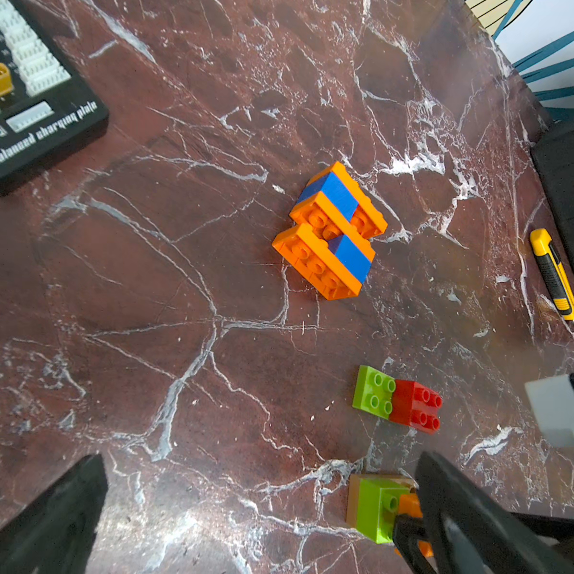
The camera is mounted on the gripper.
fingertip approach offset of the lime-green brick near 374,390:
13.1 centimeters
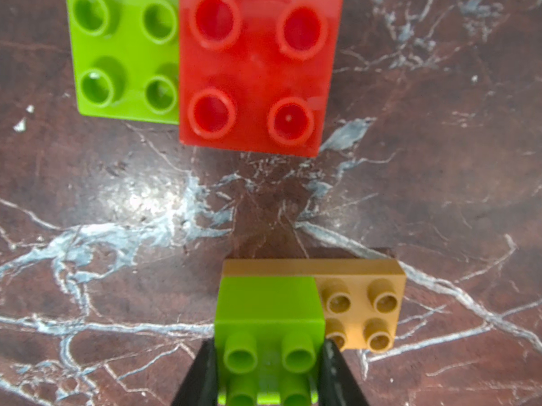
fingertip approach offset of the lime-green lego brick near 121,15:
2.1 centimeters
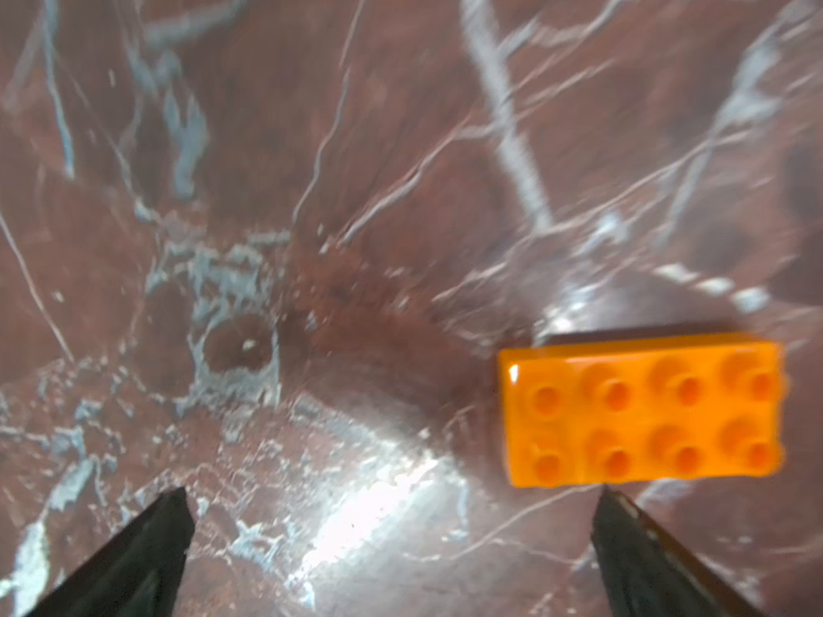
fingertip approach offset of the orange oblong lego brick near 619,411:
1.4 centimeters
